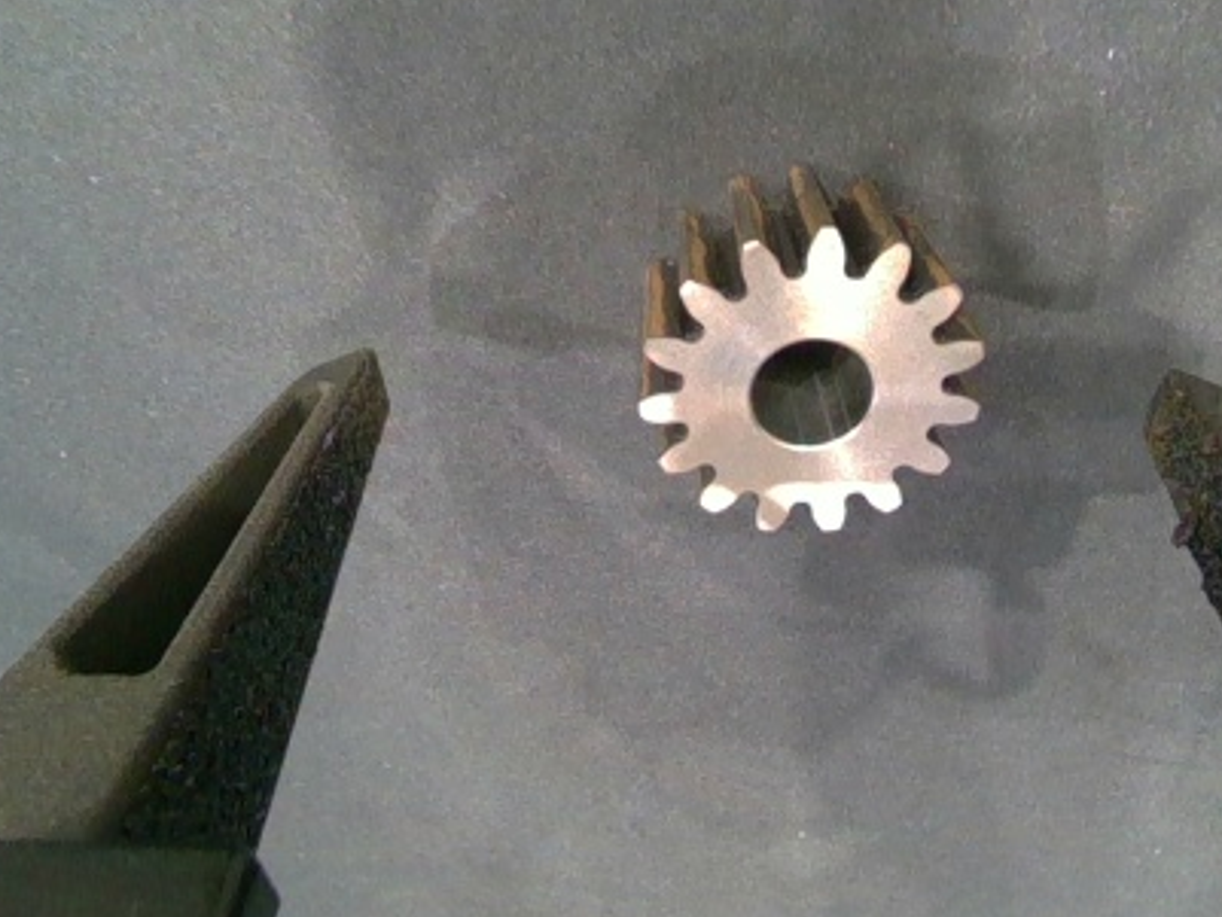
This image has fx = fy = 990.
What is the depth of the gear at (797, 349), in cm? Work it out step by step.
Real size ≈ 4.0 cm
Edges: (644, 341), (979, 359)
Apparent size = √((979 - 644)² + (359 - 341)²) = 335 px
Depth = focal length × real size / apparent size = 990 × 4.0 / 335 = 11.8 cm
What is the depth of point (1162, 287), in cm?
14.3
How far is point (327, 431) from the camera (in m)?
0.106
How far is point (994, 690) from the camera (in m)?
0.184
